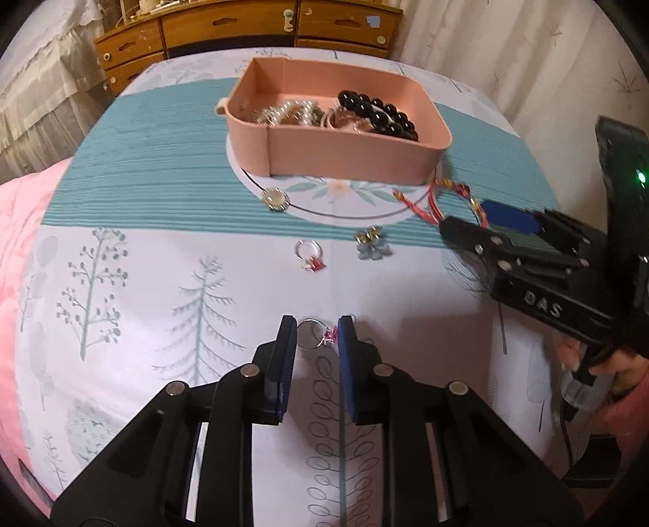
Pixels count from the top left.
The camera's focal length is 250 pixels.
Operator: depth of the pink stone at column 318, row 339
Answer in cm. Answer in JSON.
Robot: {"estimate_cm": 14.4}
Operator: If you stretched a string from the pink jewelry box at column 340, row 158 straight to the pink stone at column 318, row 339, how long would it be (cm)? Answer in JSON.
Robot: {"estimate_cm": 12.7}
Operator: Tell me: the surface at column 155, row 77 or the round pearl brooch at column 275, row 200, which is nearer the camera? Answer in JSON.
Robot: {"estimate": "round pearl brooch at column 275, row 200"}
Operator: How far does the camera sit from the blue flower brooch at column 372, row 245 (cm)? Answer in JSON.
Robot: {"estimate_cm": 17.4}
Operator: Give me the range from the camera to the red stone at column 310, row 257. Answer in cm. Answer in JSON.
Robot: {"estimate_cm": 16.6}
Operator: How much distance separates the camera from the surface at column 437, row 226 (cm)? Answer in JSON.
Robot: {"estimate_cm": 18.9}
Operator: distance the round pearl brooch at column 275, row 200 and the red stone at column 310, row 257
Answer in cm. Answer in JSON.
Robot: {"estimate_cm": 5.0}
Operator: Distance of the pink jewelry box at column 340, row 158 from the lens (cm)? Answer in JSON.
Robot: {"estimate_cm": 17.5}
